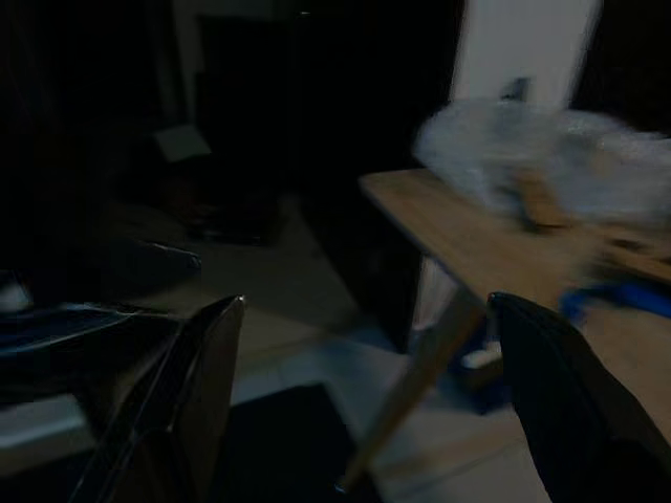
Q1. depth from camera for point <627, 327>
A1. Its depth is about 13.2 inches.

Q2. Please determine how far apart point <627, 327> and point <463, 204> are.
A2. About 8.6 inches, straight-line.

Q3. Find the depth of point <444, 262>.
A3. It's 16.4 inches away.

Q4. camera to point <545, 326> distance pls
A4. It's roughly 3.4 inches from the lens.

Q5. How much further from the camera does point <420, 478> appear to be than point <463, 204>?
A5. I'd say 15.9 inches.

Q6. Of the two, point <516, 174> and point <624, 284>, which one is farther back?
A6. Point <516, 174> is farther.

